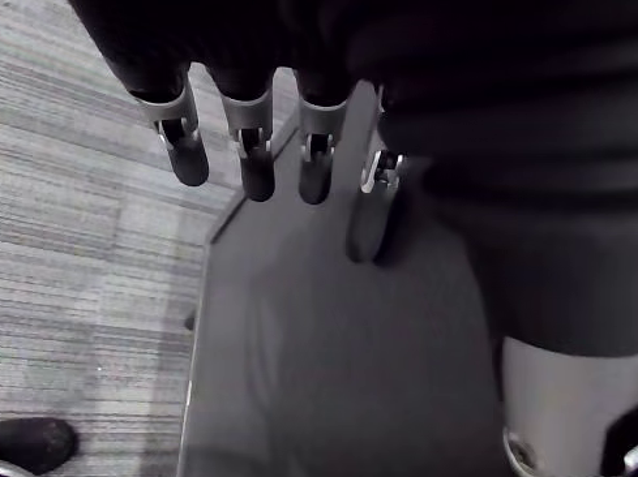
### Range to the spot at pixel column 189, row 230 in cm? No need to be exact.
67 cm

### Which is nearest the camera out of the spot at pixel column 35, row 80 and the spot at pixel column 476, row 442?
The spot at pixel column 476, row 442

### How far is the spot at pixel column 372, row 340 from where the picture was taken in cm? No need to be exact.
12 cm

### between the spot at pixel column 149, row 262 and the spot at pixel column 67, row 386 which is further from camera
The spot at pixel column 149, row 262

